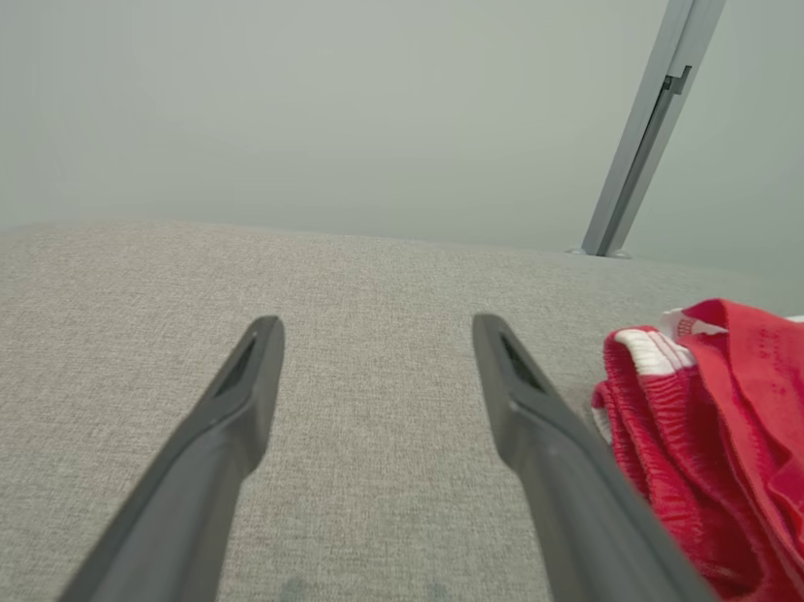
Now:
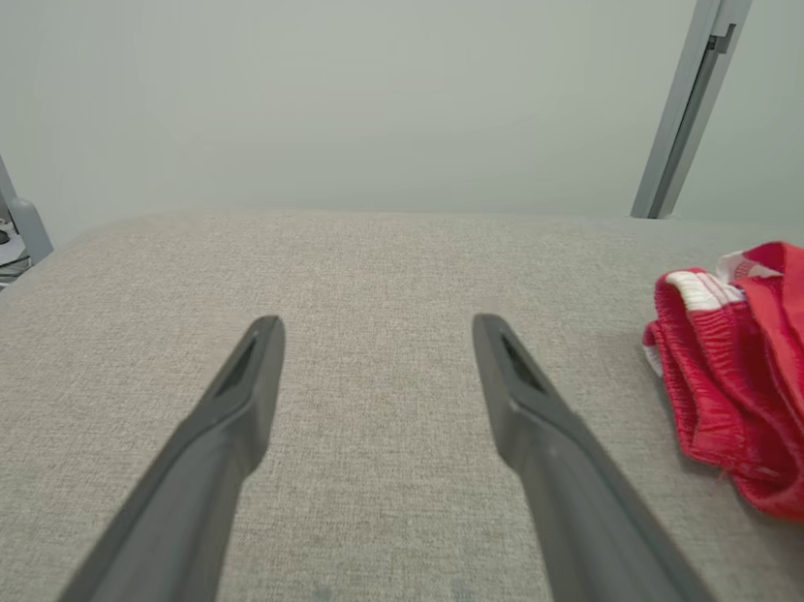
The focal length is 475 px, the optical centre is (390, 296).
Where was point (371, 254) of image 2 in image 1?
[305, 281]
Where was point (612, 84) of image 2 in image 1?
[569, 118]
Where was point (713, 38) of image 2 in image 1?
[669, 78]
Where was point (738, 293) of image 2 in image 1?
[690, 356]
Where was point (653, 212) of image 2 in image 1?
[603, 247]
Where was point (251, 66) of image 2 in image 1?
[198, 67]
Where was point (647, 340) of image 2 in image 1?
[596, 401]
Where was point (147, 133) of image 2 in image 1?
[81, 129]
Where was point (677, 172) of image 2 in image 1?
[628, 209]
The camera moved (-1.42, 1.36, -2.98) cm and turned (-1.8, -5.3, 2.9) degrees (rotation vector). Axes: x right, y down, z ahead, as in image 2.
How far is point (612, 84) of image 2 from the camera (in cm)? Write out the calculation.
Same point in image 1: (569, 118)
Lens distortion: small
Without the rotation = (569, 118) rotated by (1.8, 5.3, -2.9) degrees = (614, 83)
Parallax in x = 614 − 612 = 2 px, too small to triangulate
Estimated depth ≈ 61.9 cm
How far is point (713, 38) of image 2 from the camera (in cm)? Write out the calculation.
Same point in image 1: (669, 78)
Lens distortion: too large to triangulate
Estimated depth ≈ 59.7 cm
